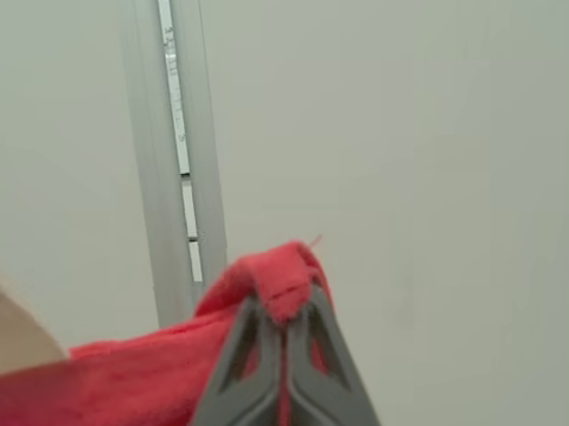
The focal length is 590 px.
Compute the depth of point (430, 350) in camera coordinates. 52.2 centimeters
Would you say point (64, 255) sits under 30 centimeters away from the camera? Yes or no? no
Estimate how far from the lens point (120, 167) is. 57.3 centimeters
depth of point (372, 139) 52.8 centimeters
Find the distance between point (414, 415) and the camera. 52.7 centimeters
How far into the scene is point (170, 37), counting from the camera? 56.6 centimeters
From the camera, how far is point (33, 189)? 59.2 centimeters
how far between point (414, 415) and point (430, 350) 6.3 centimeters
